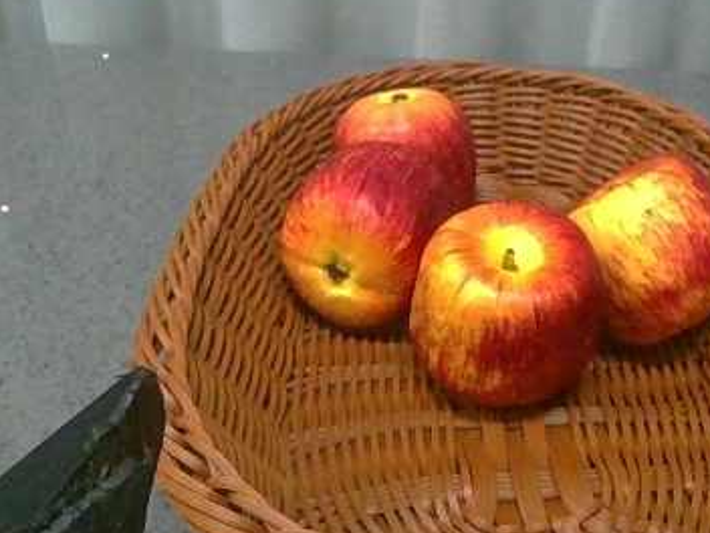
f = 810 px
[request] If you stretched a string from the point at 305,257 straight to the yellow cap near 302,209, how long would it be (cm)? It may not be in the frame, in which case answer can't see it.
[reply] can't see it
